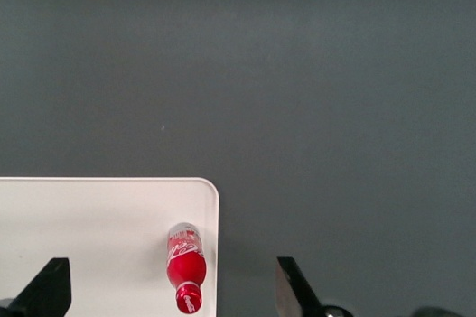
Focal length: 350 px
In the gripper's frame, what is the left/right and up/down move toward the bottle at (186, 265)?
A. right by 0.1 inches, down by 5.3 inches
B. right by 0.1 inches, up by 5.3 inches
A
Say the depth of the bottle at (186, 265).
A. 17.1 inches
B. 9.6 inches
A
